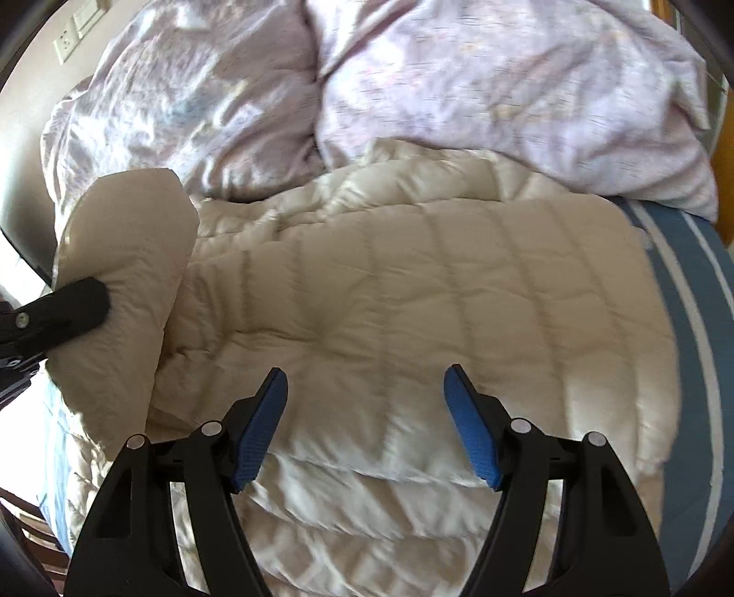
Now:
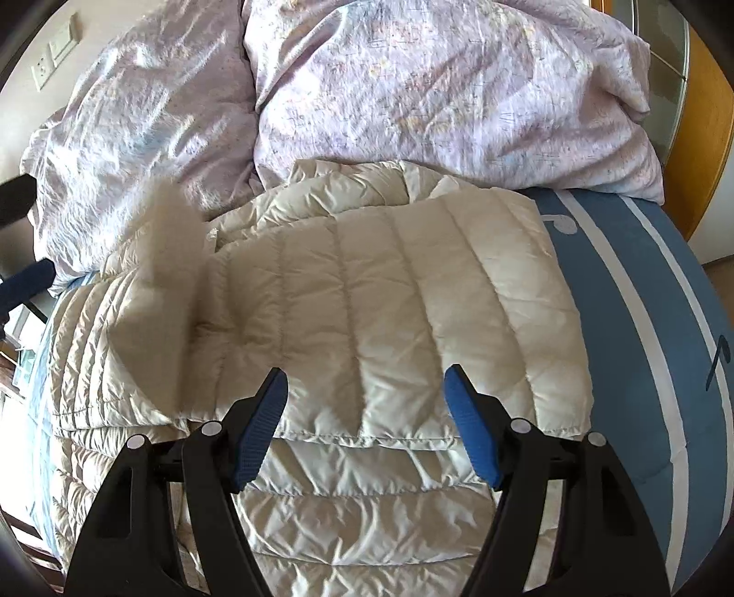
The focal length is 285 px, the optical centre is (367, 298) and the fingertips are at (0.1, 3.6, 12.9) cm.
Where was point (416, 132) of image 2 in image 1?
[507, 123]
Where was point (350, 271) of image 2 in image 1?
[459, 275]
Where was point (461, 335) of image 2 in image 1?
[584, 362]
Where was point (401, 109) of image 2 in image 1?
[494, 95]
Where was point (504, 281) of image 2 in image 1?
[621, 301]
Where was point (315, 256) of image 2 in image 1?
[415, 253]
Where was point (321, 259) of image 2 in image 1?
[422, 257]
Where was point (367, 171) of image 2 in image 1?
[455, 159]
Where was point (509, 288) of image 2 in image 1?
[626, 310]
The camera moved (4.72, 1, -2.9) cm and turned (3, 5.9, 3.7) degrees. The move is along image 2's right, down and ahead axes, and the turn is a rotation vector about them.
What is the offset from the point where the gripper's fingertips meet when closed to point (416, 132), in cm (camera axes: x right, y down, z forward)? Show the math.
In image 1: (507, 123)
Lens distortion: too large to triangulate
Depth ≈ 25.0 cm
Right of the camera ≈ 5.0 cm
Down from the camera ≈ -16.7 cm
Offset = (right, down, depth) - fingertips = (5.0, -16.7, 25.0) - (0.1, 3.6, 12.9) = (4.9, -20.3, 12.1) cm
If I closed now, would that point be between the fingertips? no
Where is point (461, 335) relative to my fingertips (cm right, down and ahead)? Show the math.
In image 1: (584, 362)
Lens distortion: too large to triangulate
Depth ≈ 14.3 cm
Right of the camera ≈ 4.9 cm
Down from the camera ≈ 2.0 cm
Offset = (right, down, depth) - fingertips = (4.9, 2.0, 14.3) - (0.1, 3.6, 12.9) = (4.8, -1.6, 1.4) cm
If I closed now, would that point be between the fingertips? no
